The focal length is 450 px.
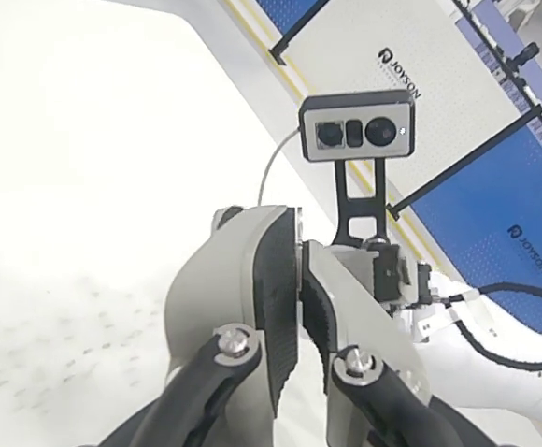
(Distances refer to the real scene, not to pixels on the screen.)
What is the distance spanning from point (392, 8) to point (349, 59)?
16.12 inches

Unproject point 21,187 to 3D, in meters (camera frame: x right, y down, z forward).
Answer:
(-0.188, -0.027, 0.348)

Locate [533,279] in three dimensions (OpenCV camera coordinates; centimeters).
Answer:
(182.9, 38.4, 295.2)

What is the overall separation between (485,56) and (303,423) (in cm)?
309.6

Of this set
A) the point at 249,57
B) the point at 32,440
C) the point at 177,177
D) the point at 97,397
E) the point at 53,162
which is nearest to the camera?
the point at 32,440

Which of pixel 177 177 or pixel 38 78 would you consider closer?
pixel 38 78

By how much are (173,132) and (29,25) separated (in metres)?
0.172

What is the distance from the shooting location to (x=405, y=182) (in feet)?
10.411

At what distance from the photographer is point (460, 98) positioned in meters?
2.867

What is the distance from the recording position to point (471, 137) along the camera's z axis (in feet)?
9.509

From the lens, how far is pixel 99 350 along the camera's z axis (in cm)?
32.0

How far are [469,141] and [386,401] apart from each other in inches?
124.68

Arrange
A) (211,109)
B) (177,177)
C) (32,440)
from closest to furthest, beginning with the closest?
(32,440)
(177,177)
(211,109)

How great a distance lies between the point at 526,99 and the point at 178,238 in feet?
9.709

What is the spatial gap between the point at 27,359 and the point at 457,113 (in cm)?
306.5

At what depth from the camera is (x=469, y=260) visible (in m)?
3.112

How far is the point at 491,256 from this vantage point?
304.2 cm

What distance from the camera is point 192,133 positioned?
1.859 ft

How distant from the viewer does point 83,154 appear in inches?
16.33

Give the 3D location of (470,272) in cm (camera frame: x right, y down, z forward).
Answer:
(145.0, 35.3, 313.0)

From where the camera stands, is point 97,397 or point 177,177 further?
point 177,177

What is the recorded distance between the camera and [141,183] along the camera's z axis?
0.450 m

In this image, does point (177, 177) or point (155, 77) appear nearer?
point (177, 177)
